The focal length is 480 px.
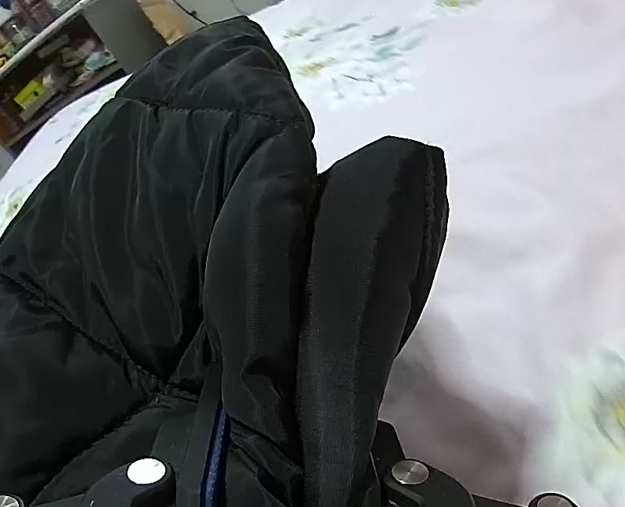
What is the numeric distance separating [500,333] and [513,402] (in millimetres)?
45

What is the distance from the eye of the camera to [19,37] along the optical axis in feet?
5.026

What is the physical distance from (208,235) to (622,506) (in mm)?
227

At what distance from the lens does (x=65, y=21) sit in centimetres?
129.6

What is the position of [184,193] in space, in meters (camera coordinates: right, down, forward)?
(-0.039, -0.018, 0.141)

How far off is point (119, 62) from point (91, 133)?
1512 mm

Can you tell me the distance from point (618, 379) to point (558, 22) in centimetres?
40.9

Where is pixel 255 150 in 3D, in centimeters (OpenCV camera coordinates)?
(-1.7, -3.2, 14.6)

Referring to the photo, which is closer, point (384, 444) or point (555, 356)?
point (384, 444)

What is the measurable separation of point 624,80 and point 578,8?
0.529ft

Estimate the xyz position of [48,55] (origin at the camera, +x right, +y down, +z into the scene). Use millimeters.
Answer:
(-1007, -780, 1549)

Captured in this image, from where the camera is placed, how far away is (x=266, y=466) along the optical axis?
0.100 m

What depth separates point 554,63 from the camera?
0.401 metres

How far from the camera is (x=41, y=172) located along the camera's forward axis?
827 mm

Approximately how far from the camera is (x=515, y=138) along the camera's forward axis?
0.363m

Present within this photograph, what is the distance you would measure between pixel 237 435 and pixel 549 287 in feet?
0.764

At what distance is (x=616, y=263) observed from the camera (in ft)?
0.844

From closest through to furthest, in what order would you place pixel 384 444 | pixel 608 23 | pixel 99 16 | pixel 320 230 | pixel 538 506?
1. pixel 538 506
2. pixel 384 444
3. pixel 320 230
4. pixel 608 23
5. pixel 99 16

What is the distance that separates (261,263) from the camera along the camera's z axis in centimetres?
12.2

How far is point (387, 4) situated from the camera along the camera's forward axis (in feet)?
2.212

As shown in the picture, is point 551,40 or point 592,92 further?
point 551,40

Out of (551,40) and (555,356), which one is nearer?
(555,356)

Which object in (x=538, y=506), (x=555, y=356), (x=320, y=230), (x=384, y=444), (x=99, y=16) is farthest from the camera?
(x=99, y=16)
